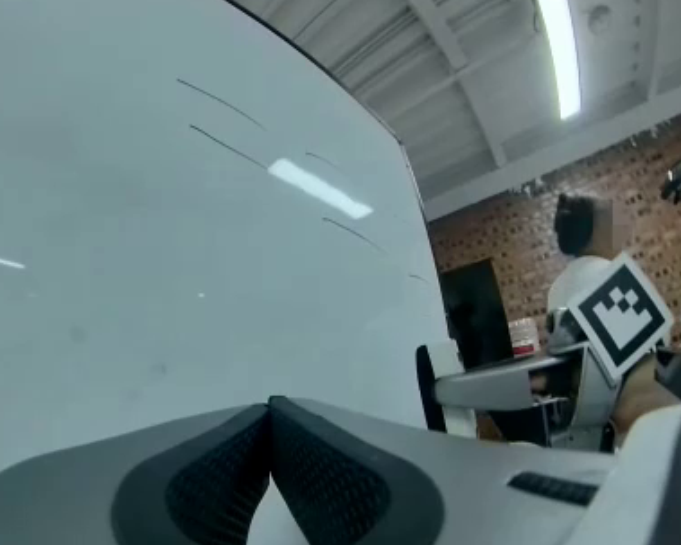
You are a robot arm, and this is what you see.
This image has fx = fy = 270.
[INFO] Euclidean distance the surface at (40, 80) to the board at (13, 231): 0.121 m.
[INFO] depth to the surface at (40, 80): 0.088 m.
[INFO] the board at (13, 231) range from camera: 0.073 m.
